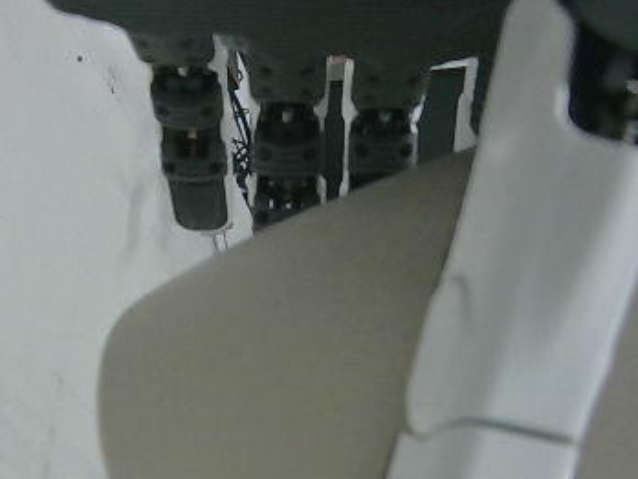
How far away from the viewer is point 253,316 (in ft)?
0.389

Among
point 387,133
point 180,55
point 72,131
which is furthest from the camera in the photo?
point 72,131

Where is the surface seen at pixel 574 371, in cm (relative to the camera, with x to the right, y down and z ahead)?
(2.3, 1.2, 7.7)

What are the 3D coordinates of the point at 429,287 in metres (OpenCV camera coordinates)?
(0.014, 0.006, 0.108)

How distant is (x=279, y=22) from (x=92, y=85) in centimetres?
42.1

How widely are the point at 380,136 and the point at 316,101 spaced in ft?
0.079

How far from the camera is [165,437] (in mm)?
124

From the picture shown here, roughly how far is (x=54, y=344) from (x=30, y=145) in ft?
0.312

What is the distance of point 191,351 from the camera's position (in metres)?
0.123

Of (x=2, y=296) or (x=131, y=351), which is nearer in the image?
(x=131, y=351)

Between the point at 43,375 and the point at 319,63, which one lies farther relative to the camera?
the point at 43,375

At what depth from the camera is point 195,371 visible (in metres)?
0.122

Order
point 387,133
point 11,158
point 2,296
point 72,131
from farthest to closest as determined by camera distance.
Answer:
point 72,131 → point 11,158 → point 2,296 → point 387,133

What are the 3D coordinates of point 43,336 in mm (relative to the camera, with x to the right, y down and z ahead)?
(-125, 44, 379)

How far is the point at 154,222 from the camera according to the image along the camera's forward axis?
0.548 metres

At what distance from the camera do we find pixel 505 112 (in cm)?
7.6

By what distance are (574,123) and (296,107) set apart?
0.115 m

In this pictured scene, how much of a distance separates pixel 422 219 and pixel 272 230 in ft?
0.079

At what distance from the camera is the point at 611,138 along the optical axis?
2.87 inches

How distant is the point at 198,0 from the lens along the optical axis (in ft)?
0.289

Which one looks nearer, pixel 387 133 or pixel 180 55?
pixel 180 55

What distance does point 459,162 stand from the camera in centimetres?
11.9
